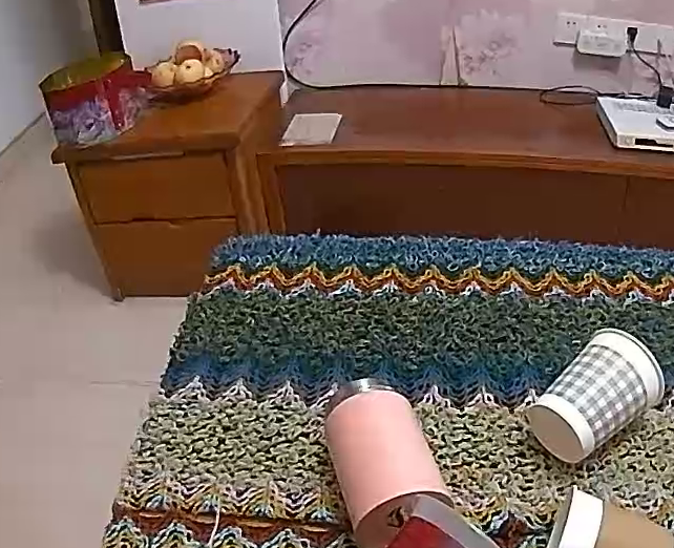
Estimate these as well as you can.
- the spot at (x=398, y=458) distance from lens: 15.1 inches
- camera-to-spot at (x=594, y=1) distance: 59.4 inches
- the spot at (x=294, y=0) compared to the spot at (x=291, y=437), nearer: the spot at (x=291, y=437)
